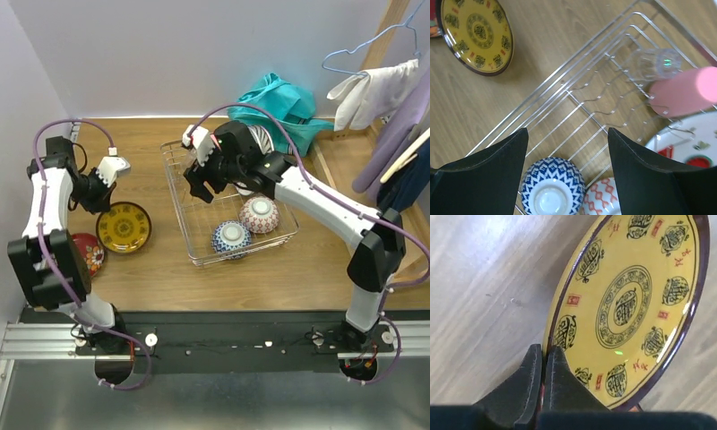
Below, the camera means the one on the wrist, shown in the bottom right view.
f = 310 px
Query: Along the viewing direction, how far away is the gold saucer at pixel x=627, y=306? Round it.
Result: 0.20 m.
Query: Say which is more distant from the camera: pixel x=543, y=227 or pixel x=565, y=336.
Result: Pixel x=543, y=227.
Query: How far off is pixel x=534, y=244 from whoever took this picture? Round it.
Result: 0.24 m.
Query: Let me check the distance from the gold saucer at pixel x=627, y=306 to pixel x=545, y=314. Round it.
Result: 0.09 m.
